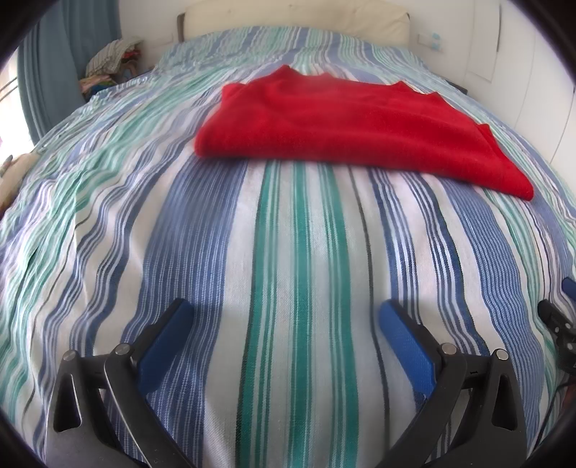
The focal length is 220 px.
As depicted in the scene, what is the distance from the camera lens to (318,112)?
161mm

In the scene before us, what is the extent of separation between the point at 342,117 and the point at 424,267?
0.428 feet

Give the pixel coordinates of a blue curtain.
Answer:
(46, 72)

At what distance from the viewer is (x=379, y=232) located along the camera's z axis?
0.106m

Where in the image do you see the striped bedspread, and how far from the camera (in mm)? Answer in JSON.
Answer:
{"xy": [288, 252], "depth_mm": 101}

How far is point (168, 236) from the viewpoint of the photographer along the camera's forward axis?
0.108 metres

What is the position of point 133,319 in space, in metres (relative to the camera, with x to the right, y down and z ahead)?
(-0.069, 0.037, 0.078)

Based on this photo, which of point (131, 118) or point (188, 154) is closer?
point (188, 154)

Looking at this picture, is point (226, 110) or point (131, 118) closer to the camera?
point (226, 110)

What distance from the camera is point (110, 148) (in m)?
0.190

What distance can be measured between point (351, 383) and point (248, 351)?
0.133 ft

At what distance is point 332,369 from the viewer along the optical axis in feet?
0.227

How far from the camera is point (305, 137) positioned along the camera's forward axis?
0.141m

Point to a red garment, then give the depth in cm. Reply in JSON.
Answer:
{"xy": [342, 130], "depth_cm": 14.7}

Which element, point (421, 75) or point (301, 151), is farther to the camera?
point (421, 75)

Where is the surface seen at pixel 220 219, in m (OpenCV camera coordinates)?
(-0.034, -0.010, 0.115)

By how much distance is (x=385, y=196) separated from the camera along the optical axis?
12.2 centimetres

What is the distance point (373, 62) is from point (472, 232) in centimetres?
98.0

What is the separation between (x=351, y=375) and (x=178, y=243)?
10.0 centimetres

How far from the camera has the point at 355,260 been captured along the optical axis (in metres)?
0.097
